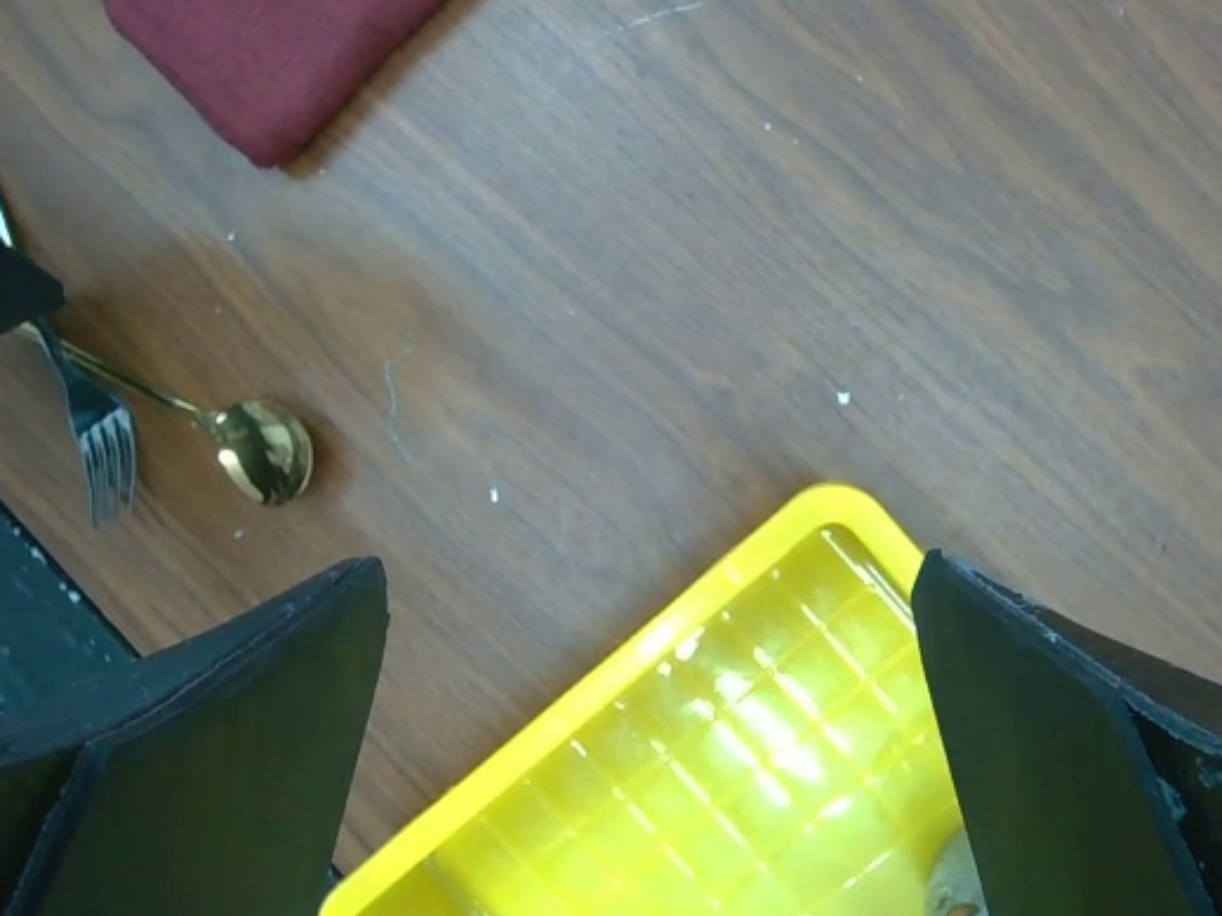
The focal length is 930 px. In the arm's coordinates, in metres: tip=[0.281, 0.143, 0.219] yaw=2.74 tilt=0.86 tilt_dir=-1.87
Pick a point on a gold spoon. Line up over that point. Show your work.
Gold spoon: pixel (264, 448)
Spot straight below the gripper: (717, 494)
Error right in the picture ≈ -0.174 m
Error up in the picture ≈ 0.016 m
Picture right, in the arm's axes = (cos(yaw), sin(yaw)) = (cos(2.74), sin(2.74)) = (-0.920, 0.391)
Picture up, in the arm's axes = (-sin(yaw), cos(yaw)) = (-0.391, -0.920)
Move = error right × picture right + error up × picture up = -0.174 × (-0.920, 0.391) + 0.016 × (-0.391, -0.920) = (0.154, -0.083) m
New position = tip + move = (0.281, 0.143) + (0.154, -0.083) = (0.435, 0.060) m
Distance to move = √(0.154² + (-0.083)²) = 0.175 m
Lined up before the move (within 0.02 m)? 0.175 ≥ 0.02, so no
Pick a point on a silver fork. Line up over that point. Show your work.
Silver fork: pixel (102, 422)
Spot straight below the gripper: (717, 494)
Error right in the picture ≈ -0.256 m
Error up in the picture ≈ 0.027 m
Picture right, in the arm's axes = (cos(yaw), sin(yaw)) = (cos(2.74), sin(2.74)) = (-0.920, 0.391)
Picture up, in the arm's axes = (-sin(yaw), cos(yaw)) = (-0.391, -0.920)
Move = error right × picture right + error up × picture up = -0.256 × (-0.920, 0.391) + 0.027 × (-0.391, -0.920) = (0.225, -0.125) m
New position = tip + move = (0.281, 0.143) + (0.225, -0.125) = (0.506, 0.018) m
Distance to move = √(0.225² + (-0.125)²) = 0.257 m
Lined up before the move (within 0.02 m)? 0.257 ≥ 0.02, so no
